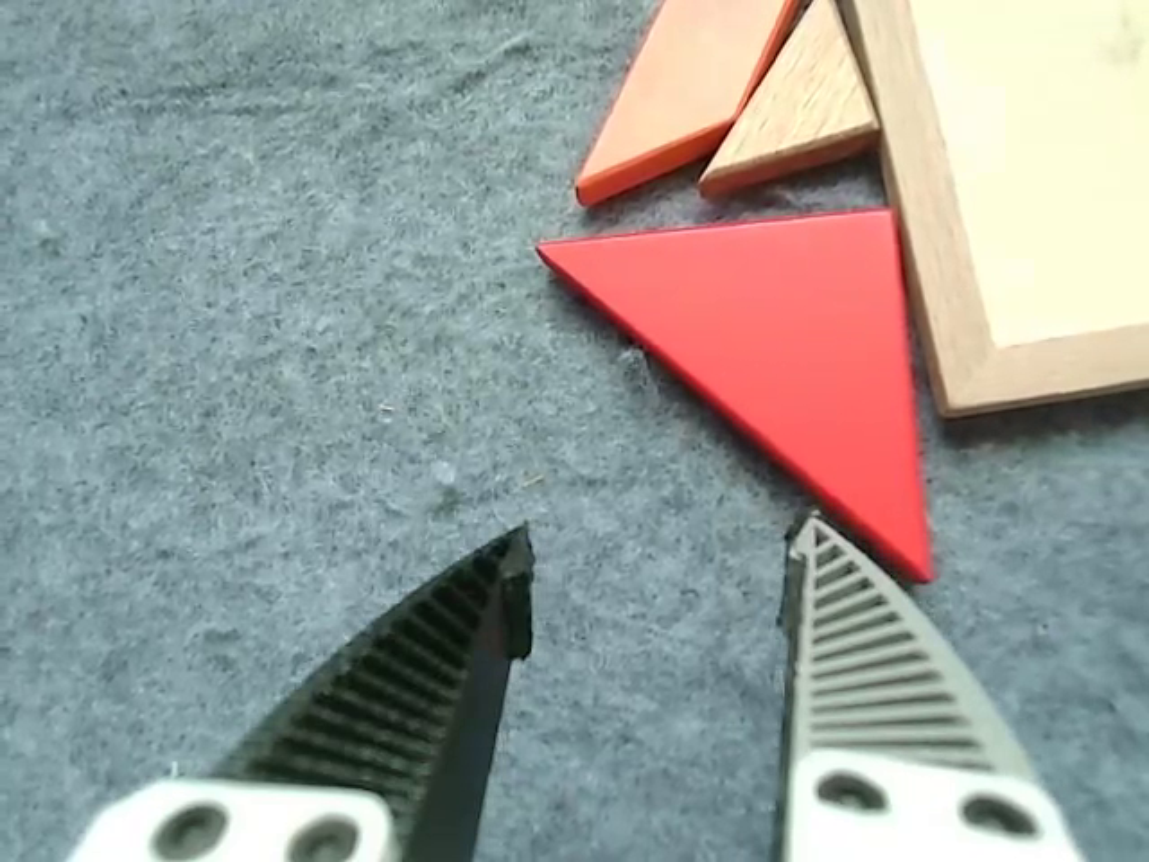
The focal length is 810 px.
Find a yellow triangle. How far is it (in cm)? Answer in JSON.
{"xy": [808, 117], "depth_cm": 15.4}
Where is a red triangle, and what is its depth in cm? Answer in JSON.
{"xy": [780, 315], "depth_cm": 14.8}
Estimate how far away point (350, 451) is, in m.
0.171
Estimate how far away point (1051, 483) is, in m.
0.141
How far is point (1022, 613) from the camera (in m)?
0.138
